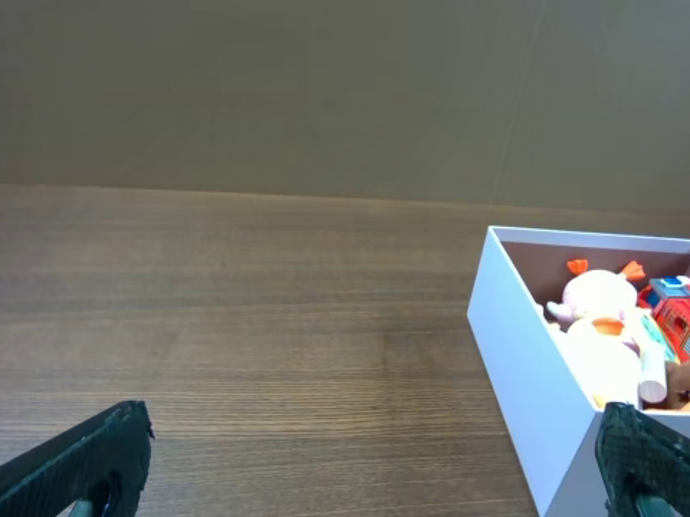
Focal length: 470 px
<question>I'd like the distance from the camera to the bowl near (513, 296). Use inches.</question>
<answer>can't see any bowl</answer>
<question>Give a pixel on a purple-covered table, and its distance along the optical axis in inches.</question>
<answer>purple-covered table not found</answer>
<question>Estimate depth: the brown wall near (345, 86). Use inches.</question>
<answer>22.0 inches</answer>
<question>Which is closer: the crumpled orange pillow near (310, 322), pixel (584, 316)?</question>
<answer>not in frame</answer>
